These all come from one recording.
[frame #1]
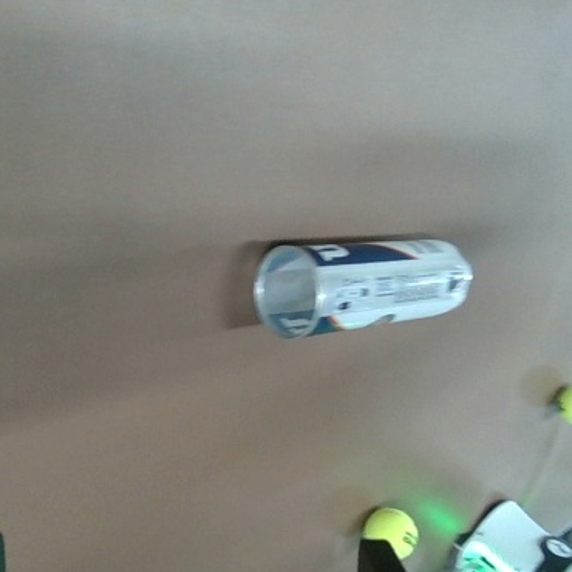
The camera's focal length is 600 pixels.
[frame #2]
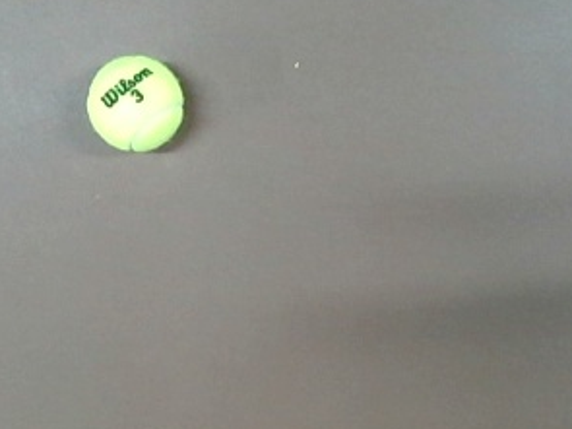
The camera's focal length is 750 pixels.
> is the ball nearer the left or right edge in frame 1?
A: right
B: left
A: right
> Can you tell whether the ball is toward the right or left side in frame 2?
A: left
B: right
A: left
